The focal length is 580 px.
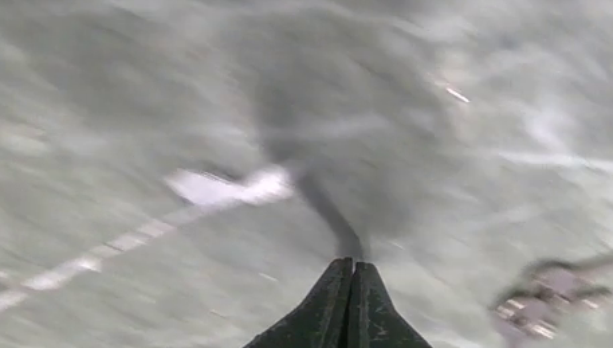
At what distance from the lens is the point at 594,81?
12.0 cm

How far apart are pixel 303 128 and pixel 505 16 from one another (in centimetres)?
4.9

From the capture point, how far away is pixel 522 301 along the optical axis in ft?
0.526

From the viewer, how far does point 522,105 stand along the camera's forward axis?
0.124 metres

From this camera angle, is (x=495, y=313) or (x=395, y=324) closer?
(x=395, y=324)

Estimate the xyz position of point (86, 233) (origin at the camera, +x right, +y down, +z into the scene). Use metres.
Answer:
(-0.055, 0.015, 0.154)

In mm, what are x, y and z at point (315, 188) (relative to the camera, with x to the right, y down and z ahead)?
(3, 4, 142)

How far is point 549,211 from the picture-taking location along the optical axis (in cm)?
14.1

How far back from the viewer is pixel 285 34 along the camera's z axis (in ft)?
0.392

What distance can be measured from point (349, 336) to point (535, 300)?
0.090 metres

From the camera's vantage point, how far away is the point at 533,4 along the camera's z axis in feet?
0.366

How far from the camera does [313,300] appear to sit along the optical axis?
0.360 ft

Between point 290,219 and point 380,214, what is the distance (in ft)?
0.074

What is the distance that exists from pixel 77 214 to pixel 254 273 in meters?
0.046

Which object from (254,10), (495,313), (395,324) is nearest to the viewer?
(395,324)

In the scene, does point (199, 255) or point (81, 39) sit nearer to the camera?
point (81, 39)

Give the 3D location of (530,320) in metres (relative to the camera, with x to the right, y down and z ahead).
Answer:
(0.067, 0.044, 0.165)

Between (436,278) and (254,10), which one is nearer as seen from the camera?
(254,10)

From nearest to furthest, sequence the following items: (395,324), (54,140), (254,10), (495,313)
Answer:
(395,324) < (254,10) < (54,140) < (495,313)

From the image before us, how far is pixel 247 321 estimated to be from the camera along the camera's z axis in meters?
0.171

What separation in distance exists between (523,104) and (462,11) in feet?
0.086

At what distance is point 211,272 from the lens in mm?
160
